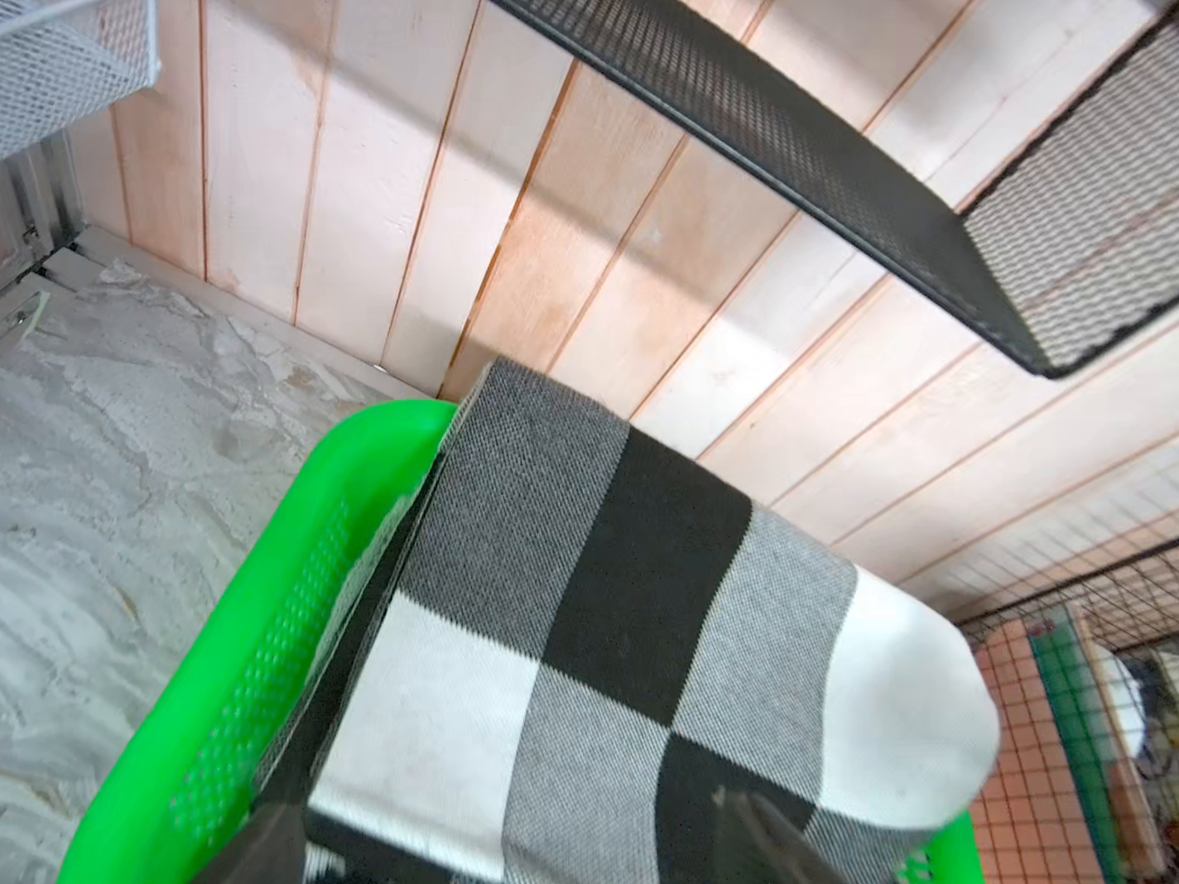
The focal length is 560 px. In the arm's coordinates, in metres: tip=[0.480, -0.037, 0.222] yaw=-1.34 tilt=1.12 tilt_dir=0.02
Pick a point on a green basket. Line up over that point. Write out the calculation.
Green basket: at (169, 808)
Going straight down, the gripper lands at: (363, 870)
Gap right in the picture ≈ -0.066 m
Gap up in the picture ≈ 0.013 m
Picture right, in the arm's axes = (cos(yaw), sin(yaw)) = (cos(-1.34), sin(-1.34)) = (0.229, -0.973)
Picture up, in the arm's axes = (-sin(yaw), cos(yaw)) = (0.973, 0.229)
Move = gap right × picture right + gap up × picture up = -0.066 × (0.229, -0.973) + 0.013 × (0.973, 0.229) = (-0.002, 0.067) m
New position = tip + move = (0.480, -0.037) + (-0.002, 0.067) = (0.478, 0.030) m
Distance to move = √((-0.002)² + 0.067²) = 0.067 m
Lined up already (within 0.02 m)? 0.067 ≥ 0.02, so no
